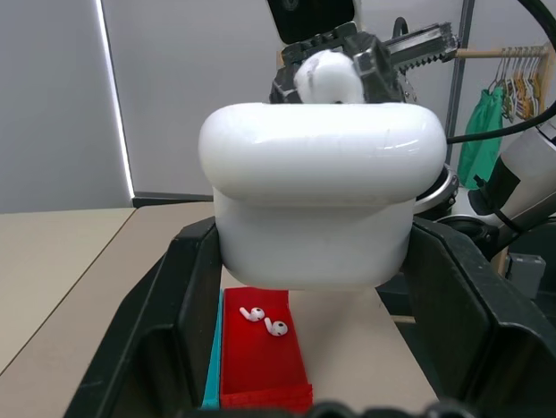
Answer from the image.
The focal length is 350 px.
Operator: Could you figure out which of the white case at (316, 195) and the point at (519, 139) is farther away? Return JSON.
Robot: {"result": "point at (519, 139)"}
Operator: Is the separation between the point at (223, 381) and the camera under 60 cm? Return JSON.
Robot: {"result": true}
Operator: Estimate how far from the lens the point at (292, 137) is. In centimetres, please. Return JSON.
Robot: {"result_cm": 7}
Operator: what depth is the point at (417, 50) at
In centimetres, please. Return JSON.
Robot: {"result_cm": 16}
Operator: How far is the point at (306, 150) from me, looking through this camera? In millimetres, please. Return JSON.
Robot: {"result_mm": 71}
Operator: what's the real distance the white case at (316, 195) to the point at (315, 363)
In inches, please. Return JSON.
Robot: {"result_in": 11}
